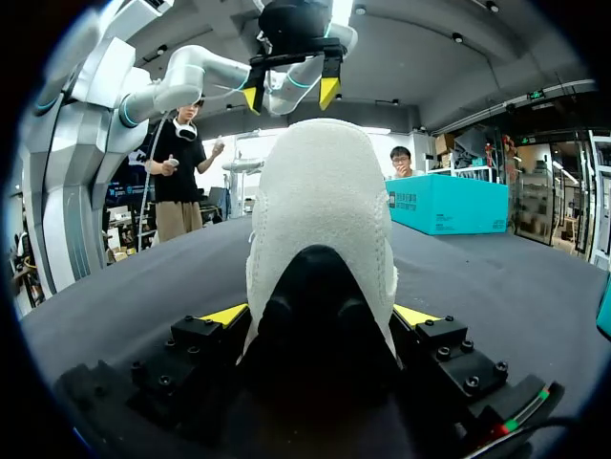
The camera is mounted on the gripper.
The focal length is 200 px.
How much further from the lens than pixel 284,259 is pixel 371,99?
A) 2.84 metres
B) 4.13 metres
B) 4.13 metres
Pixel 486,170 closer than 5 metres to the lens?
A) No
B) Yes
B) Yes
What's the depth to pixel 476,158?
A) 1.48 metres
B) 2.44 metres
B) 2.44 metres
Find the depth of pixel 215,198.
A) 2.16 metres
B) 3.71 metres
A) 2.16 metres
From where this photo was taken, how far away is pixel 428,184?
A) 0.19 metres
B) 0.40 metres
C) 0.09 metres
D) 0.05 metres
B) 0.40 metres
